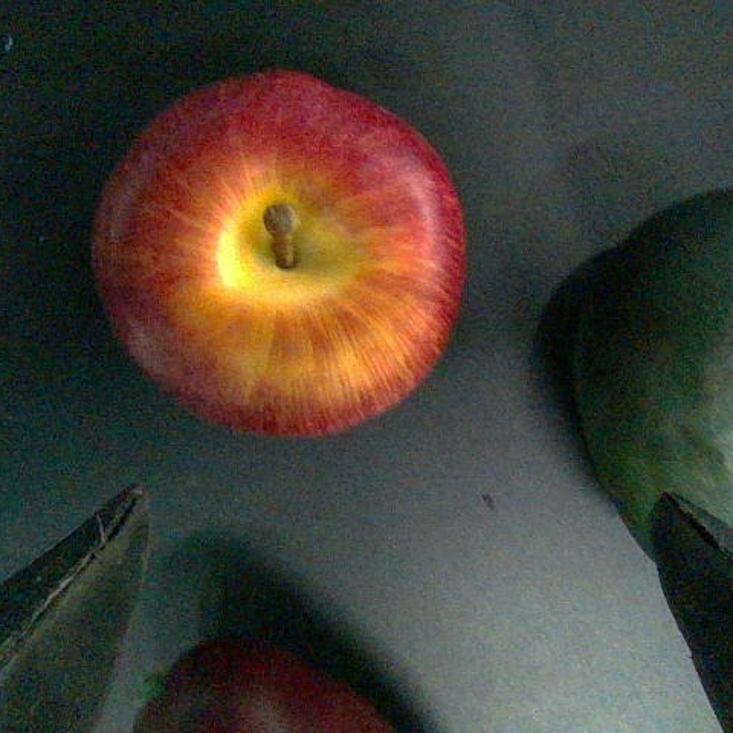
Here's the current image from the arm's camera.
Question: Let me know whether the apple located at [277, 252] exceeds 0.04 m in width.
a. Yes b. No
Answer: a

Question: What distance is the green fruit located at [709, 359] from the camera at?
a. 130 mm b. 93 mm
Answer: a

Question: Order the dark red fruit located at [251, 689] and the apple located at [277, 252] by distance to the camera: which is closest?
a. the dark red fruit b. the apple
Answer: b

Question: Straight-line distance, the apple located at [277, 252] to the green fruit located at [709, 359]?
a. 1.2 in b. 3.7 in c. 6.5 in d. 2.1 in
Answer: b

